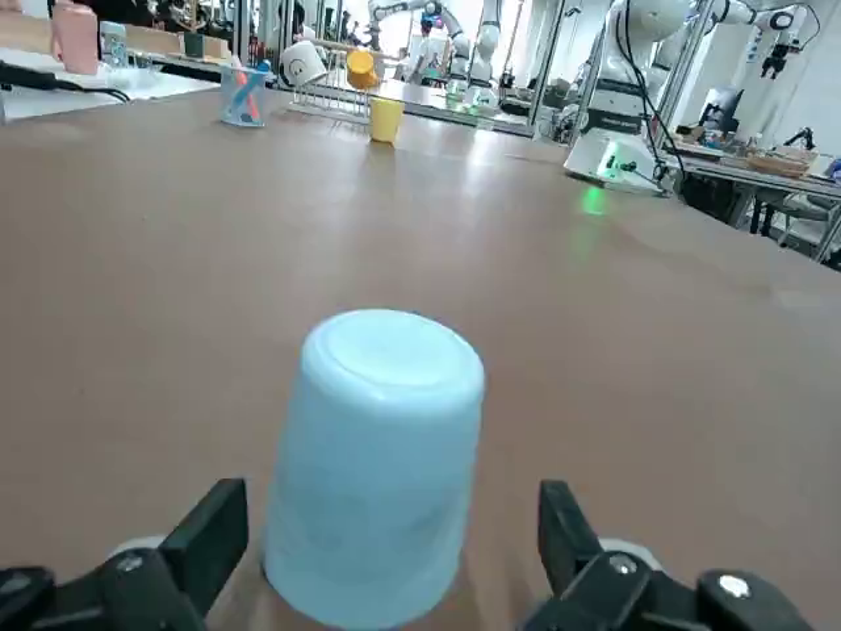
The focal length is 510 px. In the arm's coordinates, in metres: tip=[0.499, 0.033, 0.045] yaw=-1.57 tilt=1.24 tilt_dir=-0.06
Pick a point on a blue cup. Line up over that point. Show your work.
Blue cup: at (375, 466)
Spot straight below the gripper: (395, 488)
Gap right in the picture ≈ -0.007 m
Gap up in the picture ≈ -0.008 m, ignoring height (the point only appears above the landing spot because of the viewpoint)
Picture right, in the arm's axes = (cos(yaw), sin(yaw)) = (cos(-1.57), sin(-1.57)) = (0.001, -1.000)
Picture up, in the arm's axes = (-sin(yaw), cos(yaw)) = (1.000, 0.001)
Move = gap right × picture right + gap up × picture up = -0.007 × (0.001, -1.000) + (-0.008) × (1.000, 0.001) = (-0.008, 0.007) m
New position = tip + move = (0.499, 0.033) + (-0.008, 0.007) = (0.491, 0.040) m
Distance to move = √((-0.008)² + 0.007²) = 0.011 m
Already lined up (within 0.02 m)? 0.011 < 0.02, so yes
